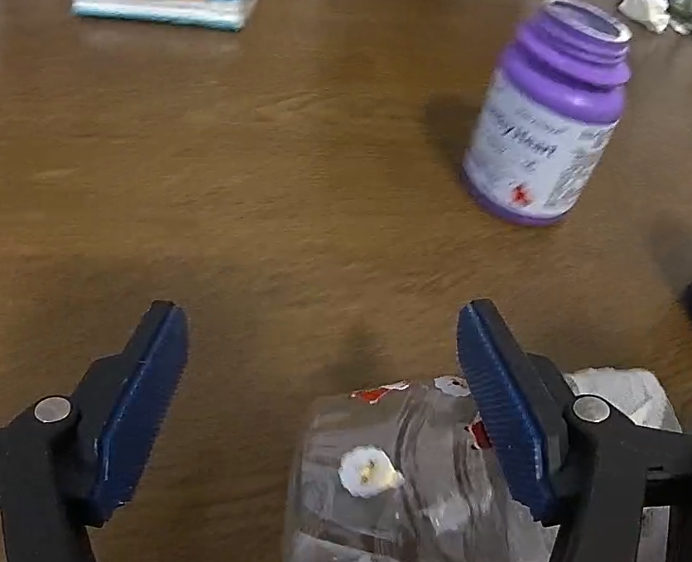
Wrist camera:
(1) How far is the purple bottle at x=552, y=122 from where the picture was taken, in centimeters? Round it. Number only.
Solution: 19
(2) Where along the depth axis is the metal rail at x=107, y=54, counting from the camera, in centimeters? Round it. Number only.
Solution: Not in the image
